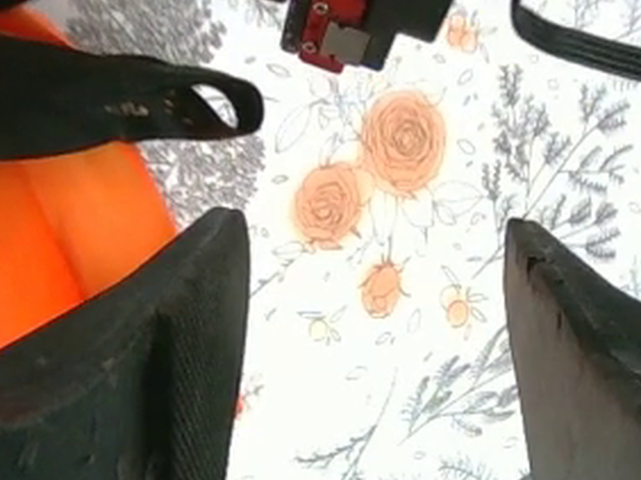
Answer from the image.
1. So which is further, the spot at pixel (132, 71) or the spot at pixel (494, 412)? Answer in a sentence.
Between the spot at pixel (132, 71) and the spot at pixel (494, 412), the greater distance from the camera belongs to the spot at pixel (494, 412).
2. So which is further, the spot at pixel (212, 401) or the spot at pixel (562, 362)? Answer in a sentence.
Between the spot at pixel (212, 401) and the spot at pixel (562, 362), the greater distance from the camera belongs to the spot at pixel (212, 401).
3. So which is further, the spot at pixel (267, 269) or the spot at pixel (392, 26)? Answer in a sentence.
Between the spot at pixel (267, 269) and the spot at pixel (392, 26), the greater distance from the camera belongs to the spot at pixel (267, 269).
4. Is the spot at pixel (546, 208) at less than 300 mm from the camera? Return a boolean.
false
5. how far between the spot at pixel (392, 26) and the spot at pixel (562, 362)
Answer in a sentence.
distance from the spot at pixel (392, 26) to the spot at pixel (562, 362) is roughly 52 mm
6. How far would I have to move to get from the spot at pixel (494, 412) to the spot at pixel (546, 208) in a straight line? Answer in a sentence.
A straight line from the spot at pixel (494, 412) to the spot at pixel (546, 208) would be 87 mm long.
